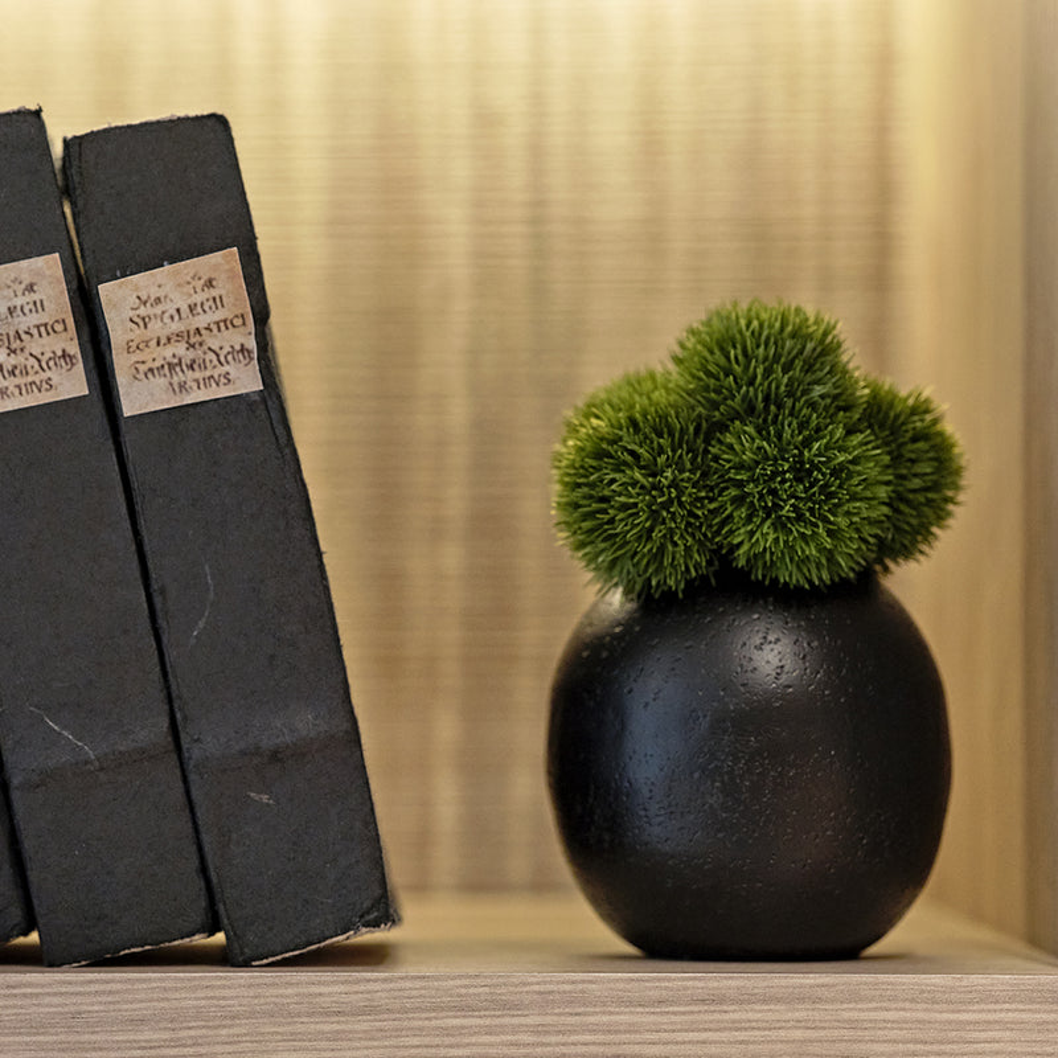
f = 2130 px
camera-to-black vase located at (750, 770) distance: 610 mm
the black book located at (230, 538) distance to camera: 611 mm
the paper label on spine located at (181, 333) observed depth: 612 mm
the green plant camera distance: 619 mm
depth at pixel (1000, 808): 701 mm
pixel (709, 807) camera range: 612 mm
